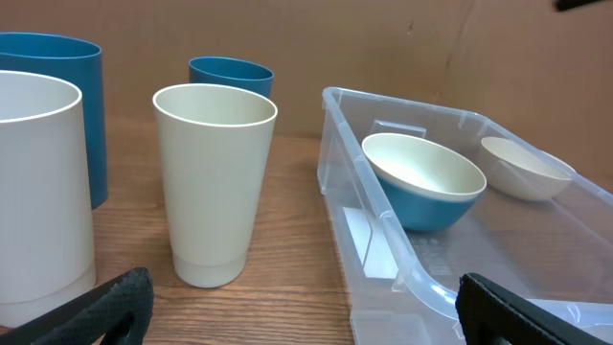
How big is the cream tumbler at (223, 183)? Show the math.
True size ≈ 17.6 cm
Edge pixels: (212, 85), (235, 277)
Size in the image = sqrt((235 - 212)^2 + (277 - 85)^2) = 193 px
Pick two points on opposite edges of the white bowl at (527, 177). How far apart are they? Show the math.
True size ≈ 6.1 cm
Edge pixels: (513, 195), (529, 151)
Size in the image = sqrt((529 - 513)^2 + (195 - 151)^2) = 47 px
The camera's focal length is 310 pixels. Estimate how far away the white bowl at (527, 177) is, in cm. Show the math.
Depth = focal length * true size / size in the image = 310 * 6.1 / 47 = 40.2 cm
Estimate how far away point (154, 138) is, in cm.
50.9
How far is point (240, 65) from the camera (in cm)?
35.4
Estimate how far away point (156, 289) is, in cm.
27.3
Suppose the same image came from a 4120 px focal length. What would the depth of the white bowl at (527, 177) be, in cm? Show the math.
Depth = focal length * true size / size in the image = 4120 * 6.1 / 47 = 534.7 cm
